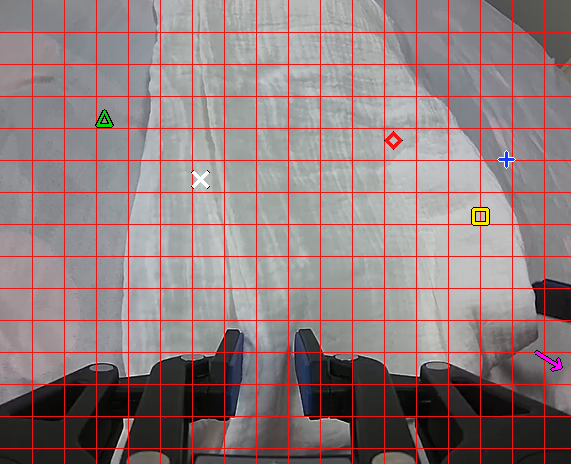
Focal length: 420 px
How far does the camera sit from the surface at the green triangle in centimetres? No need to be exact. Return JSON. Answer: {"answer_cm": 23}
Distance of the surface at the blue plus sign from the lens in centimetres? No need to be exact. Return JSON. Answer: {"answer_cm": 42}
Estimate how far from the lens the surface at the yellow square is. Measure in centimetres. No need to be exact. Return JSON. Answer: {"answer_cm": 20}
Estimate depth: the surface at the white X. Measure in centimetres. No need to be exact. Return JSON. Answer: {"answer_cm": 19}
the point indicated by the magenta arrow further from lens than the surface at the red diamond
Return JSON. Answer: {"answer": true}
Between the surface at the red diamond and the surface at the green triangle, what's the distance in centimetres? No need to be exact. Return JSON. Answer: {"answer_cm": 17}
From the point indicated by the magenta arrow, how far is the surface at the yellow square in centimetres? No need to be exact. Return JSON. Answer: {"answer_cm": 19}
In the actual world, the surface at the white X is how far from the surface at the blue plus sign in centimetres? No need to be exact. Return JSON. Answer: {"answer_cm": 37}
